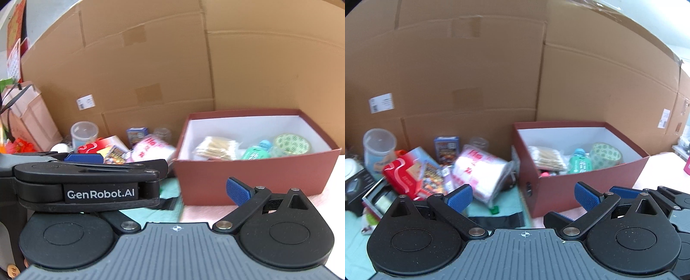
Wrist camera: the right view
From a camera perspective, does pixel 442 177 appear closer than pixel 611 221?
No

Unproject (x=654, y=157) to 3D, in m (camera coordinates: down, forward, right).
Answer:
(0.049, 0.504, 0.543)

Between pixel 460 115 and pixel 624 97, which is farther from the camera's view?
pixel 624 97

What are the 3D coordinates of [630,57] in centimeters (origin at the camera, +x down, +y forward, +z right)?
(-26.4, 34.5, 31.7)

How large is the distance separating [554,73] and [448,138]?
29.3cm

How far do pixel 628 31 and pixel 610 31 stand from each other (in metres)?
0.082

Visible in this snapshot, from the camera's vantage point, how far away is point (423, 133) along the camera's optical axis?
1.116ft

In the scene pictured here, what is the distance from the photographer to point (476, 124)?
1.206ft

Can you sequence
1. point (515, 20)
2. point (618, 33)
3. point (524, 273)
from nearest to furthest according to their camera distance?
point (524, 273) < point (515, 20) < point (618, 33)

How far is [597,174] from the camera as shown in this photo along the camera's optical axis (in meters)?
0.248

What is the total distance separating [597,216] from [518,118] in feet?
1.111

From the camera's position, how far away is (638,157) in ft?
1.061

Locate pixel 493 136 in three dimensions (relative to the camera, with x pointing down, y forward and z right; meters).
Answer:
(-0.023, 0.393, -0.074)

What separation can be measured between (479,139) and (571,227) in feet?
1.116

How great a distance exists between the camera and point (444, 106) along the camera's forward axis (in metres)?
0.325

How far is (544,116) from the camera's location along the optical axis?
39.7 centimetres

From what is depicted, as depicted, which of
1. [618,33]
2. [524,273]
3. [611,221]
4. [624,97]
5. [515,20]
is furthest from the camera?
[624,97]

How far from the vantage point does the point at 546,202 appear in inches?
10.11

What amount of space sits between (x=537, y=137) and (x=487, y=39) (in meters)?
0.259

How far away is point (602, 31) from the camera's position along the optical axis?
0.301 meters

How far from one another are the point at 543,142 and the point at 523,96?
0.126 metres

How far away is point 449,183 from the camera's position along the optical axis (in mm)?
290
